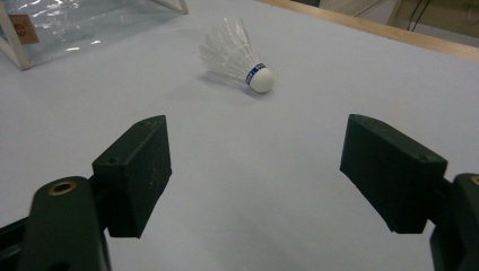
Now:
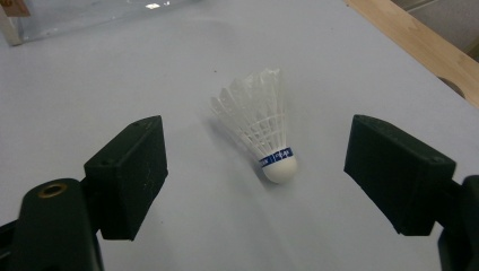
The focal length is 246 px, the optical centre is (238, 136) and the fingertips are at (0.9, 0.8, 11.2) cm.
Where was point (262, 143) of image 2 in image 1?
[244, 65]
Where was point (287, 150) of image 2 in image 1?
[261, 64]
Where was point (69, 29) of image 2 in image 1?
[67, 53]
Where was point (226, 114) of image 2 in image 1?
[213, 54]
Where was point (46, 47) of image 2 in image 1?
[53, 66]
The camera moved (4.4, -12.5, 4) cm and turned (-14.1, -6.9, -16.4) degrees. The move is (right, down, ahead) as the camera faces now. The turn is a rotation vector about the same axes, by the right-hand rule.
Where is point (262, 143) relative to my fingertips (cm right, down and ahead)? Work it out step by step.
Match in image 1: (244, 65)
Lens distortion: small
With the camera's turn undone = (244, 65) rotated by (14.1, 6.9, 16.4) degrees = (308, 2)
Parallax in y = 2 − 143 = -141 px
Pixels from centre = 2 − 136 = -134 px
Depth = (focal length × move down − pixels from centre × move ahead) ÷ parallax = (246 × (-12.5) − (-134) × 4) ÷ (-141) = (-3075 − (-536)) ÷ (-141) = -2539 ÷ (-141) = 18.0 cm
Right of the camera = (x − centre x) × depth ÷ focal length = (262 − 238) × 18.0 ÷ 246 = 1.8 cm
Down from the camera = (y − centre y) × depth ÷ focal length = (143 − 136) × 18.0 ÷ 246 = 0.5 cm
Offset = (right, down, depth) − fingertips = (1.8, 0.5, 18.0) − (0.9, 0.8, 11.2) = (0.9, -0.3, 6.8) cm
Would the fingertips close on that exact spot? no
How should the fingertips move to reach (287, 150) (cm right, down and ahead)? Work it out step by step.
Match in image 1: (261, 64)
Lens distortion: small
With the camera's turn undone = (261, 64) rotated by (14.1, 6.9, 16.4) degrees = (327, 5)
Parallax in y = 5 − 150 = -145 px
Pixels from centre = 5 − 136 = -131 px
Depth = (focal length × move down − pixels from centre × move ahead) ÷ parallax = (246 × (-12.5) − (-131) × 4) ÷ (-145) = (-3075 − (-524)) ÷ (-145) = -2551 ÷ (-145) = 17.6 cm
Right of the camera = (x − centre x) × depth ÷ focal length = (287 − 238) × 17.6 ÷ 246 = 3.5 cm
Down from the camera = (y − centre y) × depth ÷ focal length = (150 − 136) × 17.6 ÷ 246 = 1.0 cm
Offset = (right, down, depth) − fingertips = (3.5, 1.0, 17.6) − (0.9, 0.8, 11.2) = (2.6, 0.2, 6.4) cm
Would the fingertips close on that exact spot? no
